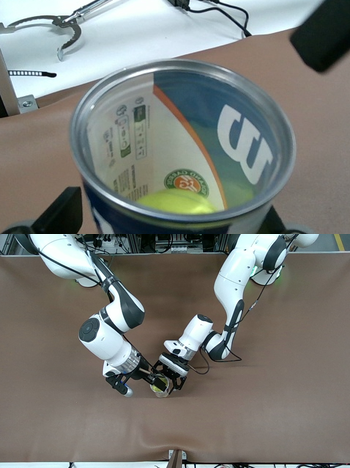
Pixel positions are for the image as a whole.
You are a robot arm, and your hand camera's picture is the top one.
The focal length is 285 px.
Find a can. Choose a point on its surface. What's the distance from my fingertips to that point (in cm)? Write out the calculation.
Where the fingertips would meet: at (166, 206), depth ≈ 16.4 cm
Can: at (182, 161), depth ≈ 17.0 cm
Ahead = object depth - fingertip depth = 17.0 - 16.4 = 0.6 cm
Right of the fingertips ≈ 0.9 cm
Down from the fingertips ≈ -2.4 cm
Total distance = √(ahead² + right² + down²) = √(0.6² + 0.9² + (-2.4)²) = 2.6 cm
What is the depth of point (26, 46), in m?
0.52
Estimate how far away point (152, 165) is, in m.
0.17
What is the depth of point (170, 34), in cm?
60.8
